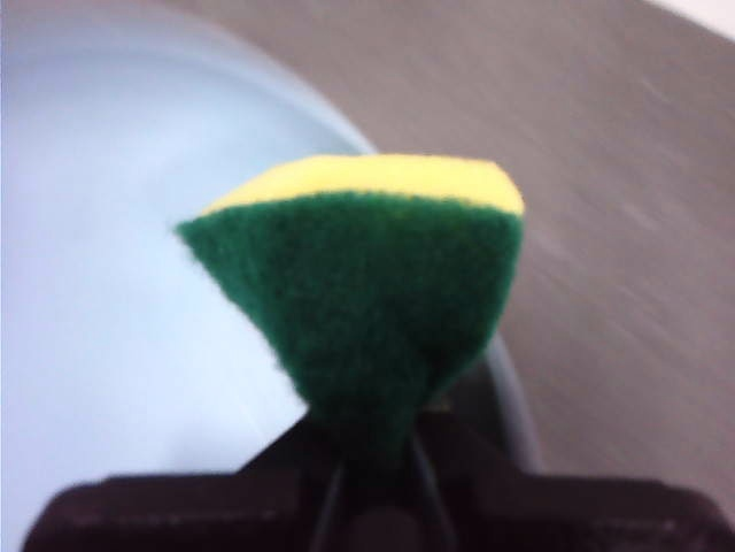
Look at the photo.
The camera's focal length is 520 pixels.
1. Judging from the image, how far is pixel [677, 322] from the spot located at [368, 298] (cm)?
The distance from pixel [677, 322] to the spot located at [368, 298] is 37.3 cm.
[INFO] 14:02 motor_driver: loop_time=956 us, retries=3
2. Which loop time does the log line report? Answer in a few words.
956 us
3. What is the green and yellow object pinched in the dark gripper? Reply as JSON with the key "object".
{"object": "sponge"}
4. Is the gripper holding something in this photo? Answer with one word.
Yes
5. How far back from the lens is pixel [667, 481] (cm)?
In this image, the depth of pixel [667, 481] is roughly 33.2 cm.
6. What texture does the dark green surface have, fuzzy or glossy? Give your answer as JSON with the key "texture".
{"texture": "fuzzy"}
